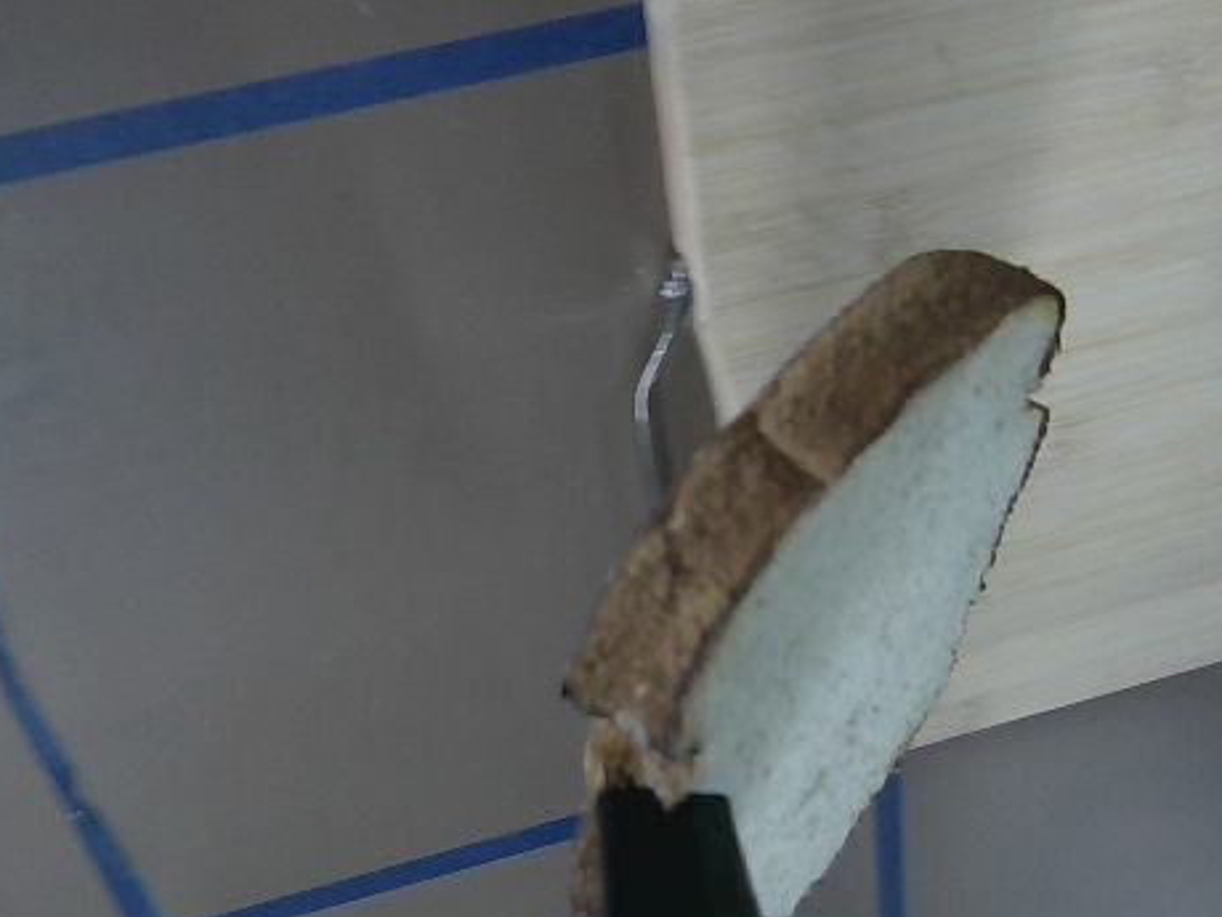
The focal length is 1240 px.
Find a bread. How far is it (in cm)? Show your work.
Pixel: (774, 633)
Edges: (668, 801), (1014, 266)
Apparent span = sqrt((1014 - 668)^2 + (801 - 266)^2) = 637 px
Physical span: about 9.0 cm
Depth = focal length * physical span / apparent span = 1240 * 9.0 / 637 = 17.5 cm
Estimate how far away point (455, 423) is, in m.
0.310
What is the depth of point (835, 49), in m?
0.268
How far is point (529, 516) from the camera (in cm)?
32.8
